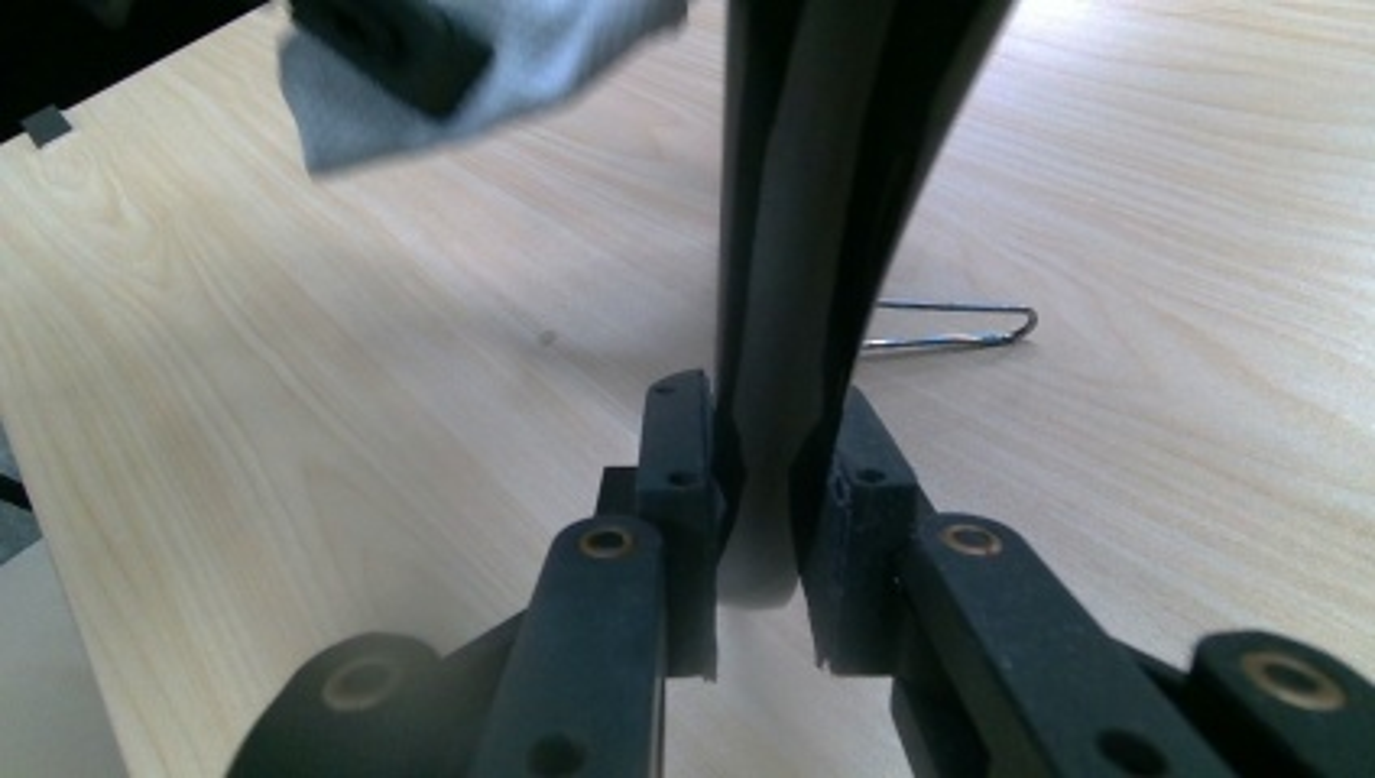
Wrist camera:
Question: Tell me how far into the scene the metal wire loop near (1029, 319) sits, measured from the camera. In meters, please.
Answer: It's roughly 0.194 m from the lens.

